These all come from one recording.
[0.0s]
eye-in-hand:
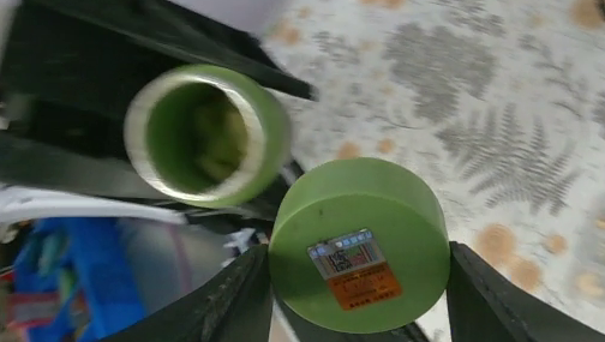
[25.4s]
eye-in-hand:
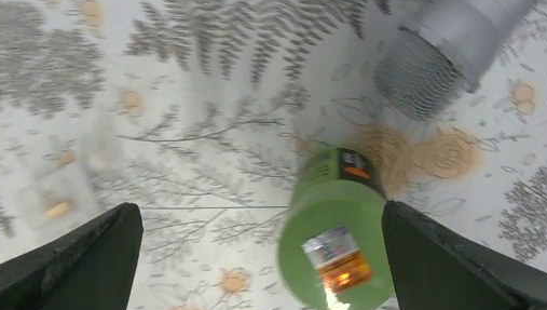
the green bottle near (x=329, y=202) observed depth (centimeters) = 17.5
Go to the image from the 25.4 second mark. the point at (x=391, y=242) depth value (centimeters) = 14.3
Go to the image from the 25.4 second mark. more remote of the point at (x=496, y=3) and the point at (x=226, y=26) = point at (x=226, y=26)
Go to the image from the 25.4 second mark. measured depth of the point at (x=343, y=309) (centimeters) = 18.3
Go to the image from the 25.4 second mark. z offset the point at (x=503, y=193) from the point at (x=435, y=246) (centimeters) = 16.7
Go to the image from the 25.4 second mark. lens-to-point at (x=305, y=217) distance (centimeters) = 17.8
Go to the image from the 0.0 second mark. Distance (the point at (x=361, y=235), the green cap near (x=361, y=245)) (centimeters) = 0.3
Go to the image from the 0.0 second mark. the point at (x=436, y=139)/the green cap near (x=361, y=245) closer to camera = green cap near (x=361, y=245)
